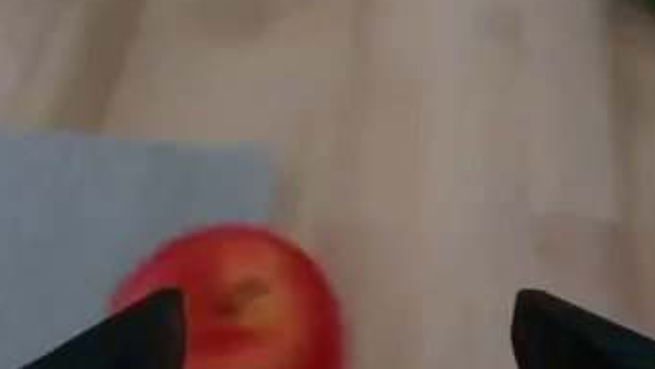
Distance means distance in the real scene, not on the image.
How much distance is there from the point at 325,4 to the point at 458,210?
0.468 feet

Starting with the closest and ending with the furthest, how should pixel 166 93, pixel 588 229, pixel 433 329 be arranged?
1. pixel 433 329
2. pixel 588 229
3. pixel 166 93

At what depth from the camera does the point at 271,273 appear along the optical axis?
19.5 cm

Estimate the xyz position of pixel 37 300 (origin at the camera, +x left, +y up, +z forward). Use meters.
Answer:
(0.121, -0.048, 0.252)

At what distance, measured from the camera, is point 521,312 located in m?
0.107

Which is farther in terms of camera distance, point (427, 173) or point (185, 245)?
point (427, 173)

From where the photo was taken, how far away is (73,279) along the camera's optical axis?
0.258 meters

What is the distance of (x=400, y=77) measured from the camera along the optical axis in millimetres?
326

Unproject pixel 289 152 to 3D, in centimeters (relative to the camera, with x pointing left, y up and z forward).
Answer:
(1.9, 1.5, 29.8)

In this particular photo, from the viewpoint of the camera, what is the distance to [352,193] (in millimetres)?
288

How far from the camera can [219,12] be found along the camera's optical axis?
344 millimetres

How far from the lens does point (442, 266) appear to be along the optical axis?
0.891 ft

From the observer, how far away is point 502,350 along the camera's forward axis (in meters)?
0.253

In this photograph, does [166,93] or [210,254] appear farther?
[166,93]

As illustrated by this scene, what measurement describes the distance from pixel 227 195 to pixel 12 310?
103 millimetres

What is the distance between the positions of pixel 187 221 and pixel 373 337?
96 mm

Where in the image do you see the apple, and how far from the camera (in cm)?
[233, 346], 17.9 cm
